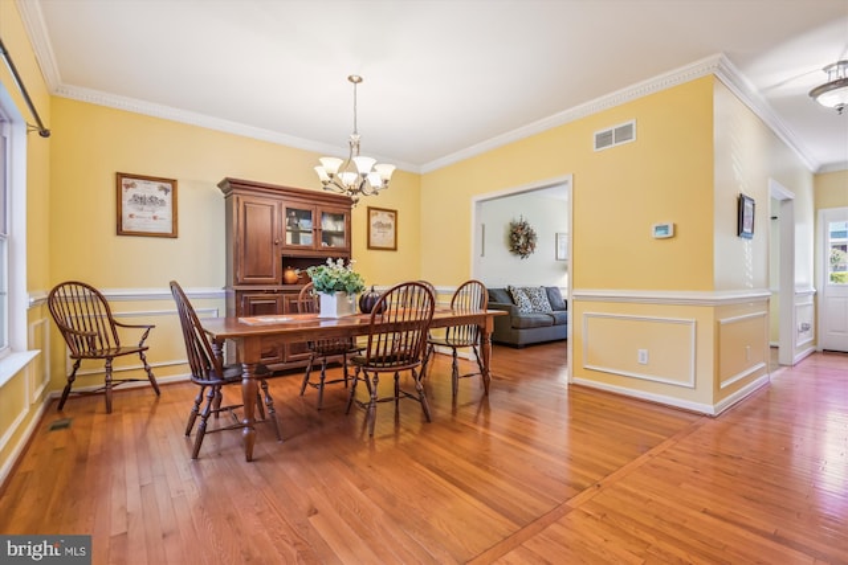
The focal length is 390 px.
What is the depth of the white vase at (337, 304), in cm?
286.3
